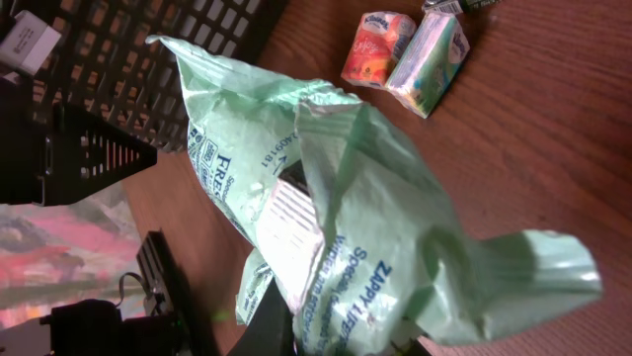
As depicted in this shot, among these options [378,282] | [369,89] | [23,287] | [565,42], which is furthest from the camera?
[23,287]

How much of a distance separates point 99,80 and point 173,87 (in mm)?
86

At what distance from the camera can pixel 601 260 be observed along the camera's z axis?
20.2 cm

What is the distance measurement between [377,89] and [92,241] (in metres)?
0.945

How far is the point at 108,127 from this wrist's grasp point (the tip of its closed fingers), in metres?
0.211

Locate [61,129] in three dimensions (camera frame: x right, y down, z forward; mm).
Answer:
(-160, -30, 202)

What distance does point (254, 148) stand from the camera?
9.1cm

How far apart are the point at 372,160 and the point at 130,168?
23.0cm

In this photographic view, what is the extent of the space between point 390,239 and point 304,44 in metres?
0.419

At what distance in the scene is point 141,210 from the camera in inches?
25.75

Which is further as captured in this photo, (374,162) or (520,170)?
(520,170)

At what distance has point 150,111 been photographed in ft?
1.415

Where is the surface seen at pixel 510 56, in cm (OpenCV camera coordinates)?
(16.3, -9.9, 26.3)

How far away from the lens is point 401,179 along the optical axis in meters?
0.075

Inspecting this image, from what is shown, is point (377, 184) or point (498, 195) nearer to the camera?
point (377, 184)

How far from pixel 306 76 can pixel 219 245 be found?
0.869 feet

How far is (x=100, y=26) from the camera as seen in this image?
1.149 ft

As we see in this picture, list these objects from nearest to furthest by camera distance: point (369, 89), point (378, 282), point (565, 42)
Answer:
point (378, 282) < point (565, 42) < point (369, 89)

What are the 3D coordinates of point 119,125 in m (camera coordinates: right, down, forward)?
(-0.253, -0.067, 0.417)

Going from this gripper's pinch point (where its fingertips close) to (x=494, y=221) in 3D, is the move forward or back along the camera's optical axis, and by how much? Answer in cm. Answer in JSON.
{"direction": "forward", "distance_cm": 15.0}

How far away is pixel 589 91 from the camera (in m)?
0.225

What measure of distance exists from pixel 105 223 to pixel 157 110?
644 mm

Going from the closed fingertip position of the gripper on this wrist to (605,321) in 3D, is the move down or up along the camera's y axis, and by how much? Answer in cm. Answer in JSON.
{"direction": "down", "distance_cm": 5.4}

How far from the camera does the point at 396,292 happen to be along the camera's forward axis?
6.1 cm

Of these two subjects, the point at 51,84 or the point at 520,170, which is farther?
the point at 51,84

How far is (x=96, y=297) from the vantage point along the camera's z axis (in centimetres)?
100.2

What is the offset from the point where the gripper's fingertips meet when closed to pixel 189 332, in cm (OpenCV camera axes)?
(-16.7, 17.6, 33.5)
